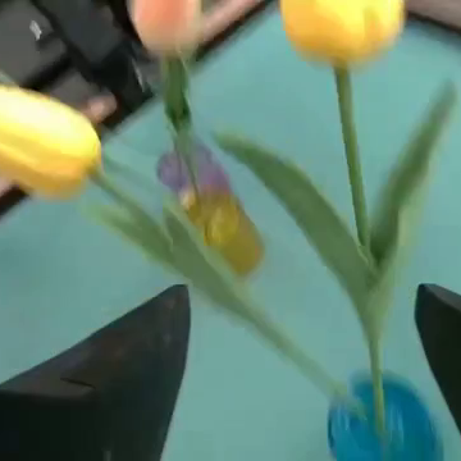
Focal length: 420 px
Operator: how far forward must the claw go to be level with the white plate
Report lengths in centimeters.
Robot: not in this picture
Operator: Give the pixel coordinates of a blue vase.
Robot: (392,423)
